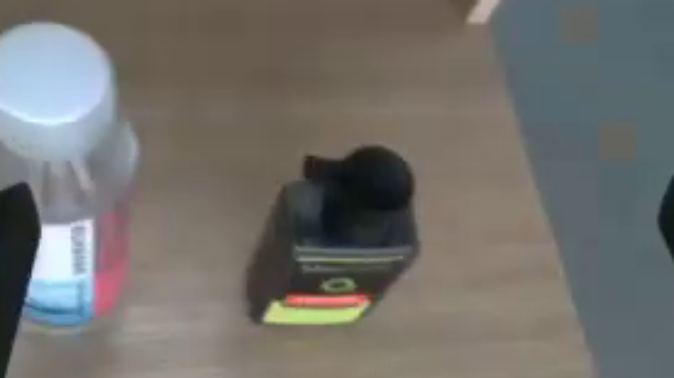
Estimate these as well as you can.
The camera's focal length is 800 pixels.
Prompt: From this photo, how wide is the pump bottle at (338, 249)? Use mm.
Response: 76

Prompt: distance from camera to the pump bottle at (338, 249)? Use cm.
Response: 37

